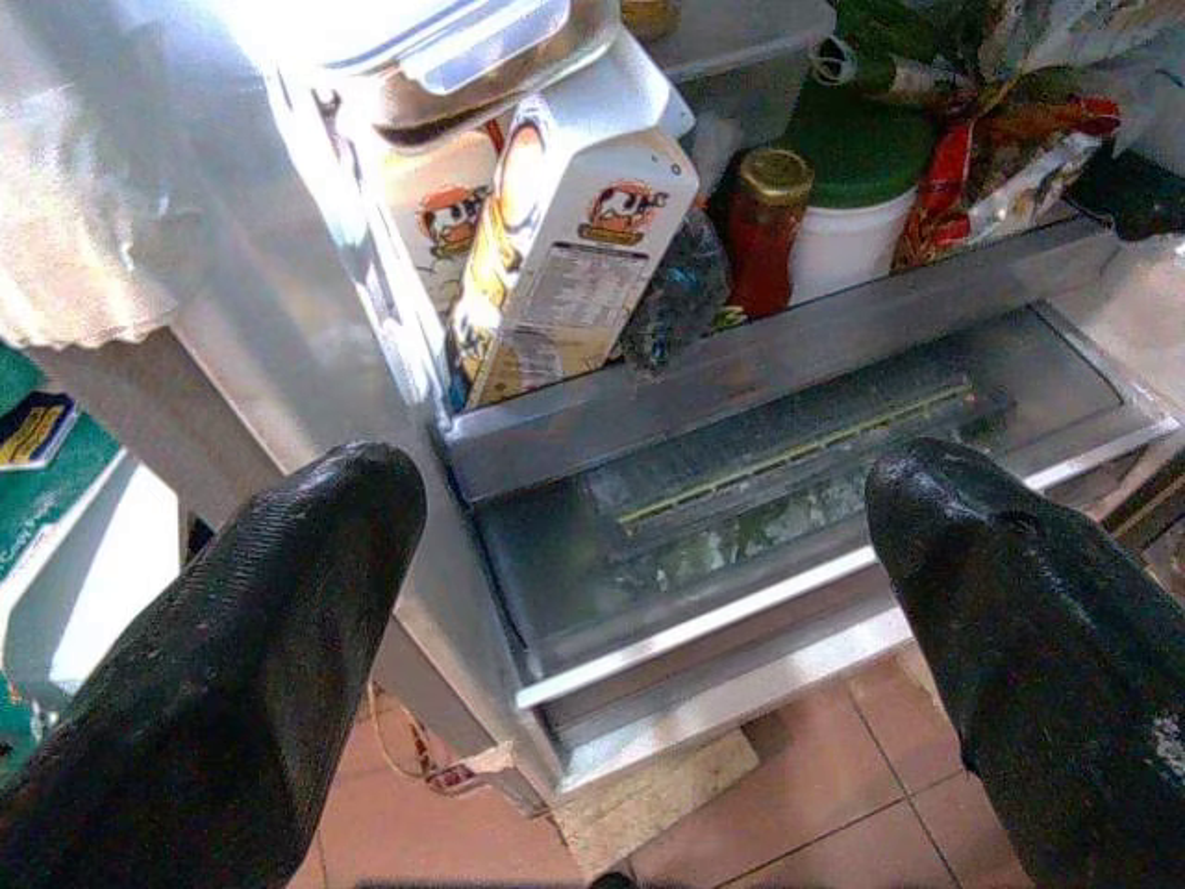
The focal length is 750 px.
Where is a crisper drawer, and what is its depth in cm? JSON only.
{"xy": [700, 554], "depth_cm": 48.0}
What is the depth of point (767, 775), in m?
0.744
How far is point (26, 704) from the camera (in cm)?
35.6
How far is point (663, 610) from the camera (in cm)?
46.0
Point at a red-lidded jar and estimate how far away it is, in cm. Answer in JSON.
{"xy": [767, 208], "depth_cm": 37.6}
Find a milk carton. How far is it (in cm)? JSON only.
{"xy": [595, 180], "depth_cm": 31.0}
